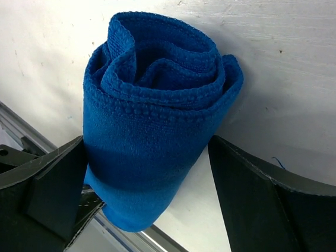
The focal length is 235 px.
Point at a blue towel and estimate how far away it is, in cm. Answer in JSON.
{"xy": [152, 121], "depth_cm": 8.9}
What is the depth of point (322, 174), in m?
0.114
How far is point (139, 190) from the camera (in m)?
0.123
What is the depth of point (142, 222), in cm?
14.9
